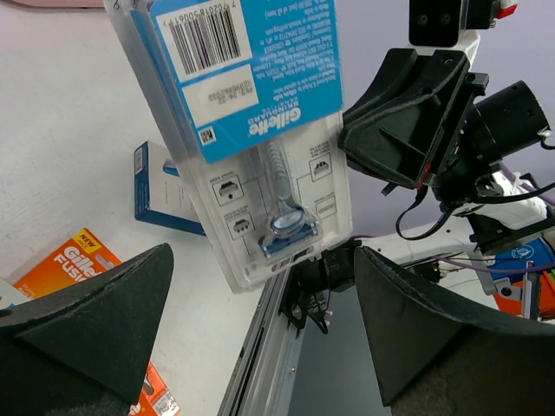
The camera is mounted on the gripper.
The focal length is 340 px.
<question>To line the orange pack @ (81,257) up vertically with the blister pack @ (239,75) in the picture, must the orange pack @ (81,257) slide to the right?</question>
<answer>yes</answer>
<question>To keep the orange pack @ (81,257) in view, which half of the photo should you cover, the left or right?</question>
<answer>right</answer>
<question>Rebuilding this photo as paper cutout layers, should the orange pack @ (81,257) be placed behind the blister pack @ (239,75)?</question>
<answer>yes</answer>
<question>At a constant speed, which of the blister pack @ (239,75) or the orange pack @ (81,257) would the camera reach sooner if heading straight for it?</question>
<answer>the blister pack</answer>
